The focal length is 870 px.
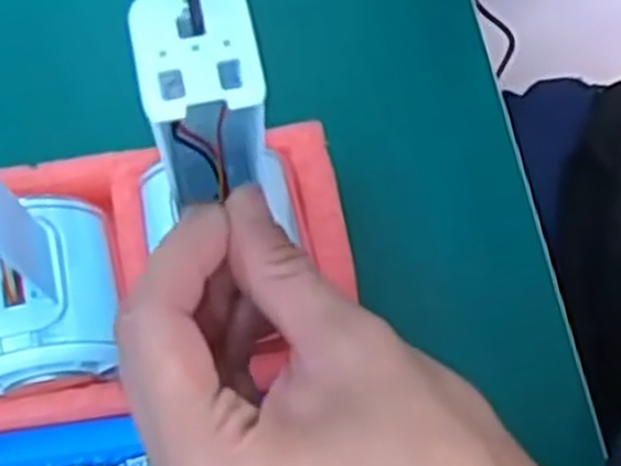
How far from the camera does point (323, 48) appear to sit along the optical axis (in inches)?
17.50

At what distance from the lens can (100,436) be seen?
290 mm

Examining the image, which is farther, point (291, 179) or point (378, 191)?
point (378, 191)

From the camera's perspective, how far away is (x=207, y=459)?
0.181m

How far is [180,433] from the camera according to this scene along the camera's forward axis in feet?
0.599

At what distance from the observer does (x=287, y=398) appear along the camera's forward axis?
19.5cm

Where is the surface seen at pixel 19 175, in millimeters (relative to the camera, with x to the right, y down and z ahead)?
(-104, -21, 305)

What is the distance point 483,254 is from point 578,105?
177 mm

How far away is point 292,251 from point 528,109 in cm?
36.3

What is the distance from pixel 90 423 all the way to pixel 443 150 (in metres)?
0.230

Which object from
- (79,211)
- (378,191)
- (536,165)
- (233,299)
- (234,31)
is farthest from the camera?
(536,165)

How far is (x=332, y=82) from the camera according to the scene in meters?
0.443

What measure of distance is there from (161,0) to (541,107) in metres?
0.394

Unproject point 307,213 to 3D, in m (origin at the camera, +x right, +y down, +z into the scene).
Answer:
(-0.001, -0.007, 0.303)

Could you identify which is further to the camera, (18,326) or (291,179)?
(291,179)

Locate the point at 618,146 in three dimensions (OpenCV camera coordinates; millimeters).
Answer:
(154, -43, 446)

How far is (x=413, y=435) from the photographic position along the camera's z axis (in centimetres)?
19.3

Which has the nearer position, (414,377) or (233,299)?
(414,377)

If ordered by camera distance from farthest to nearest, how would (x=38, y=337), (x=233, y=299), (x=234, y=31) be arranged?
(x=38, y=337)
(x=233, y=299)
(x=234, y=31)

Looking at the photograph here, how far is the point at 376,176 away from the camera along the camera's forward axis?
1.408 ft

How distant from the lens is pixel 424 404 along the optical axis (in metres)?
0.198

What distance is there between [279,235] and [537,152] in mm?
357
